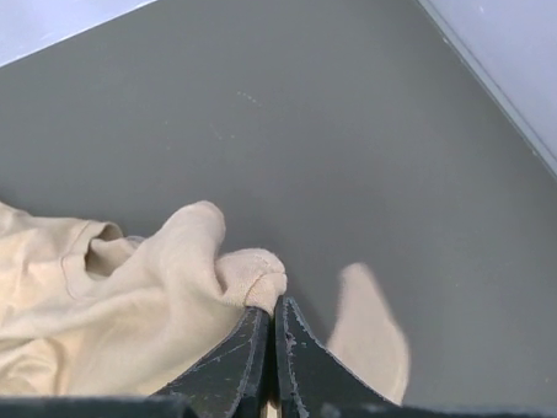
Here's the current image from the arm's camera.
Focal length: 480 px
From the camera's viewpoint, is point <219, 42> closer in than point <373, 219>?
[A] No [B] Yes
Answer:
[A]
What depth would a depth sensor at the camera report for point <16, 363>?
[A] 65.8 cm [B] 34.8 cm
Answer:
[B]
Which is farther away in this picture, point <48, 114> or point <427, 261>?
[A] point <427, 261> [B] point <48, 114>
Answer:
[B]
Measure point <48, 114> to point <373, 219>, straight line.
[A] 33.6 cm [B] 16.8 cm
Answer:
[A]
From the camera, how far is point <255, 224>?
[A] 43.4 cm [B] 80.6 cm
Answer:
[A]
